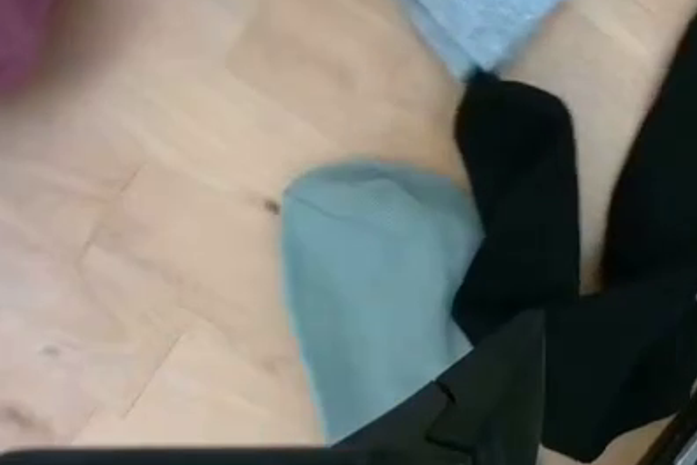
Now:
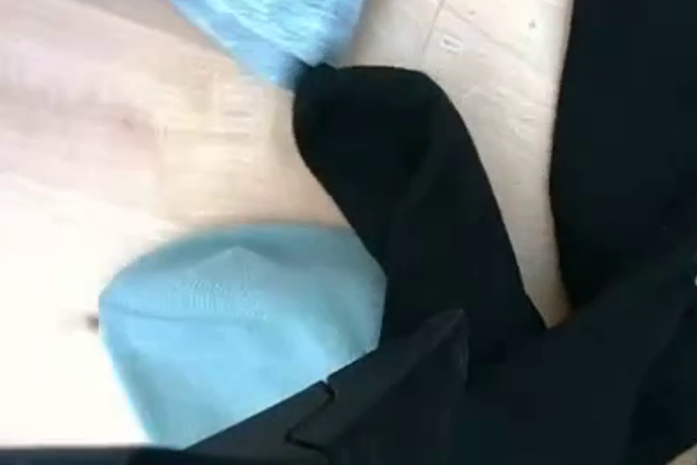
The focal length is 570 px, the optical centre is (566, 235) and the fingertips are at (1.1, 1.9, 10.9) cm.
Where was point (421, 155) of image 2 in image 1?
[538, 158]
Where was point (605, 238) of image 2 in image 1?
[644, 243]
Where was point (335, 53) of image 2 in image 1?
[501, 68]
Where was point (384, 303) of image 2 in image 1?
[477, 250]
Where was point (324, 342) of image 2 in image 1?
[431, 262]
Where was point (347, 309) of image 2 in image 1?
[452, 246]
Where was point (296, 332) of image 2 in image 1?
[414, 250]
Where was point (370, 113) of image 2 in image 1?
[512, 114]
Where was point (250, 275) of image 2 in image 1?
[395, 202]
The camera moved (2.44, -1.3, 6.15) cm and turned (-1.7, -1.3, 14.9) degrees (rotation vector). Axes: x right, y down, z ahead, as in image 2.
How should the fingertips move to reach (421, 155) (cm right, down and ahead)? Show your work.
In image 1: (538, 158)
Lens distortion: small
Corrected for the turn = (538, 158) rotated by (1.7, 1.3, -14.9) degrees = (530, 149)
Disparity in x = 530 − 421 = 109 px
Pixels from centre = 530 − 566 = -36 px
Depth = (focal length × move right − pixels from centre × move ahead) ÷ disparity = (570 × 2.44 − (-36) × 6.15) ÷ 109 = (1390.8 − (-221.4)) ÷ 109 = 1612.2 ÷ 109 = 14.8 cm
Right of the camera = (x − centre x) × depth ÷ focal length = (421 − 566) × 14.8 ÷ 570 = -3.8 cm
Down from the camera = (y − centre y) × depth ÷ focal length = (155 − 235) × 14.8 ÷ 570 = -2.1 cm
From the fingertips = (right, down, depth) − fingertips = (-3.8, -2.1, 14.8) − (1.1, 1.9, 10.9) = (-4.9, -4.0, 3.9) cm
Between the fingers? no
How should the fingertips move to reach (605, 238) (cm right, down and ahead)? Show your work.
In image 1: (644, 243)
Lens distortion: small
Corrected for the turn = (644, 243) rotated by (1.7, 1.3, -14.9) degrees = (654, 204)
Disparity in x = 654 − 605 = 49 px
Pixels from centre = 654 − 566 = 88 px
Depth = (focal length × move right − pixels from centre × move ahead) ÷ disparity = (570 × 2.44 − 88 × 6.15) ÷ 49 = (1390.8 − 541.2) ÷ 49 = 849.6 ÷ 49 = 17.3 cm
Right of the camera = (x − centre x) × depth ÷ focal length = (605 − 566) × 17.3 ÷ 570 = 1.2 cm
Down from the camera = (y − centre y) × depth ÷ focal length = (238 − 235) × 17.3 ÷ 570 = 0.1 cm
From the fingertips = (right, down, depth) − fingertips = (1.2, 0.1, 17.3) − (1.1, 1.9, 10.9) = (0.1, -1.8, 6.4) cm
Between the fingers? no
